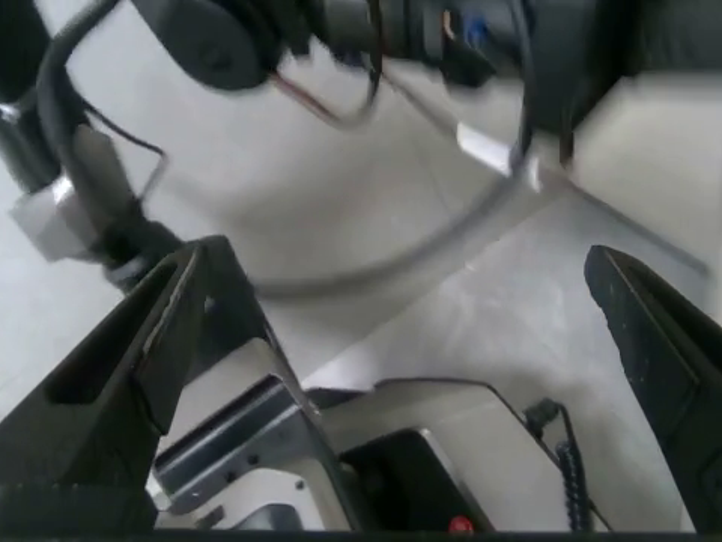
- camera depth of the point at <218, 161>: 71.8 cm
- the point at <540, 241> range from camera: 93.7 cm
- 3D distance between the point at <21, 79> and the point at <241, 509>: 34.0 cm
